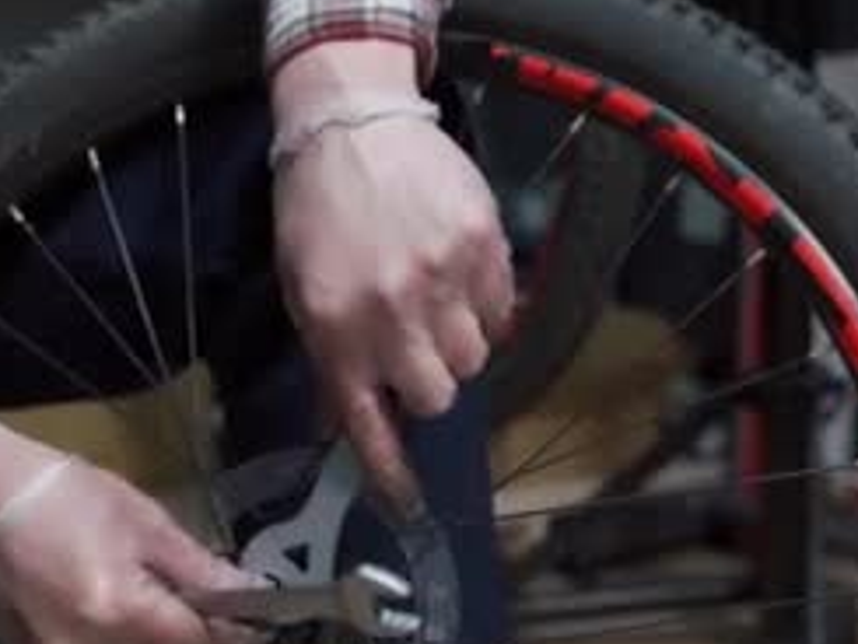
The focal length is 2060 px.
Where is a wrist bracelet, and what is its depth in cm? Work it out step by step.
Location: (344, 120)
Edges: (267, 152), (432, 103)
Apparent size = √((432 - 267)² + (152 - 103)²) = 172 px
Real size ≈ 6.7 cm
Depth = focal length · real size / apparent size = 2060 · 6.7 / 172 = 80.2 cm
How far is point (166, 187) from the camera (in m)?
1.000
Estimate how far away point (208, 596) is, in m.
0.788
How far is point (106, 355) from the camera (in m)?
1.070
